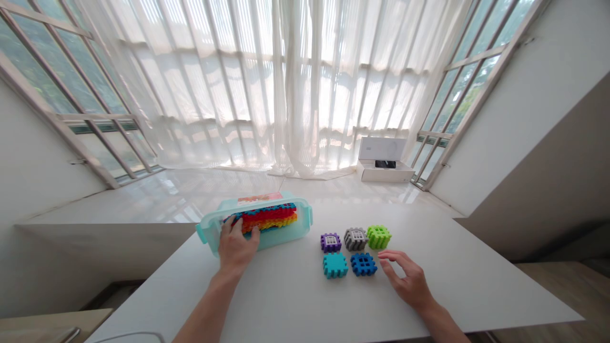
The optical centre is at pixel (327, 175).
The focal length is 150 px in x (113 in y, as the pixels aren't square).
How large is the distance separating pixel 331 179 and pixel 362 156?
34.9 cm

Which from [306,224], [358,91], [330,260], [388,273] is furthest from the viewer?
[358,91]

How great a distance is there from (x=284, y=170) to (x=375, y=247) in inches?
31.98

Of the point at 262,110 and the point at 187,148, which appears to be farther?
the point at 187,148

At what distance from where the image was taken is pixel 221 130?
97.1 centimetres

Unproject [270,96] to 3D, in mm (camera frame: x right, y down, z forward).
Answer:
(-326, -602, 857)

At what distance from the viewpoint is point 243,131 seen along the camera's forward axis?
1.007m

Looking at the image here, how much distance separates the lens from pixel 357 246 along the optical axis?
0.409m

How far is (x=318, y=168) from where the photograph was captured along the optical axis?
116.7 centimetres

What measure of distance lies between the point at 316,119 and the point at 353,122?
270 mm

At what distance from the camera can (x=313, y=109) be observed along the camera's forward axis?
2.842ft

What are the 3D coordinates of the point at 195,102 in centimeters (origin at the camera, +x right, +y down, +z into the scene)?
(-76.6, -56.4, 86.5)

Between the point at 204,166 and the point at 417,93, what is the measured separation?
5.160ft

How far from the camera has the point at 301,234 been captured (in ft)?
1.529

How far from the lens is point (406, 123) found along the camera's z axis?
1039 mm

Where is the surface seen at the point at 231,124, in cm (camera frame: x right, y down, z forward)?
(-62.0, -43.6, 96.1)

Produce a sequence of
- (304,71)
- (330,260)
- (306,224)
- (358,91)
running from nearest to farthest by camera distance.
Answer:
1. (330,260)
2. (306,224)
3. (304,71)
4. (358,91)

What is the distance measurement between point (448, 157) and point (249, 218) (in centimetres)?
100.9

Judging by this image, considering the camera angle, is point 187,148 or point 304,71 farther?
point 187,148

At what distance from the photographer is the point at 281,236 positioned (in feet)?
1.517

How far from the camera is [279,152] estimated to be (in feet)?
3.466

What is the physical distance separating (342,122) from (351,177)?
52.1cm

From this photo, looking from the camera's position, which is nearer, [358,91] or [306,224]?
[306,224]
